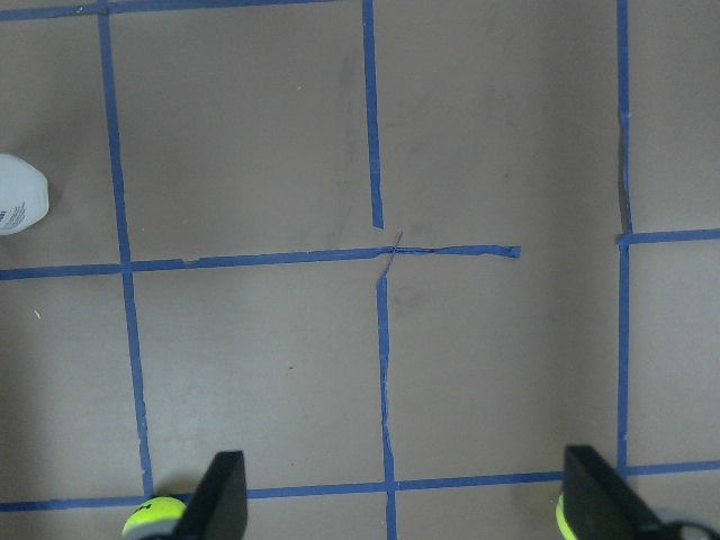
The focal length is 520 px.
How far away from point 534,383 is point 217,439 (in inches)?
12.61

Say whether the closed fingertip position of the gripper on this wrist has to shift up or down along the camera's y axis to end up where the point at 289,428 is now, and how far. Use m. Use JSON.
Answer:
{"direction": "down", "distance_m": 0.097}

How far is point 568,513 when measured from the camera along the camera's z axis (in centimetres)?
14.3

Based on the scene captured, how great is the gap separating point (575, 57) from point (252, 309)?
0.386m

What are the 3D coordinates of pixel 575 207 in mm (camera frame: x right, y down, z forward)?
(205, -62, 500)

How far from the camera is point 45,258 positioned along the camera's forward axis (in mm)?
497

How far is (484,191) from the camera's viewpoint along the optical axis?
49.7cm

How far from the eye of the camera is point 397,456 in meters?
0.525

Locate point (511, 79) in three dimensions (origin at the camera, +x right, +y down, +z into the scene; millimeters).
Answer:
(139, -180, 486)

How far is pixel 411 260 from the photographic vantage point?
50.3 centimetres

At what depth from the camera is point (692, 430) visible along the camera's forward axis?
527mm

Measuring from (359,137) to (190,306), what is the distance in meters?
0.228

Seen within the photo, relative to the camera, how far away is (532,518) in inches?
21.02

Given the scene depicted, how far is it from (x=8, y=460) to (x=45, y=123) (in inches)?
13.16

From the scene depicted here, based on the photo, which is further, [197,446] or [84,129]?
[197,446]

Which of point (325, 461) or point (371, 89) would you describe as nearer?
point (371, 89)

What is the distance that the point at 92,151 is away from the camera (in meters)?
0.487

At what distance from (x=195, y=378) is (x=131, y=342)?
0.071 meters

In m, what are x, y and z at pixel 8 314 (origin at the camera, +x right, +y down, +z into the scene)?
(-0.341, 0.041, 0.502)

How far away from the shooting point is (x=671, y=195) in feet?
1.641

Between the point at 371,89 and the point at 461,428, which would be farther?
the point at 461,428

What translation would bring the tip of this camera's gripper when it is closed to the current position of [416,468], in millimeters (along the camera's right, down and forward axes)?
(43, 140, 366)

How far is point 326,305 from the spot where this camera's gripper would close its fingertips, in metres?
0.350

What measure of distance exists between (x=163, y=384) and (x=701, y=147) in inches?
22.29

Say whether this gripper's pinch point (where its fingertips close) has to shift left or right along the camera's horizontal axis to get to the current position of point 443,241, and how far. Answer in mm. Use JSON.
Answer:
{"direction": "right", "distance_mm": 67}
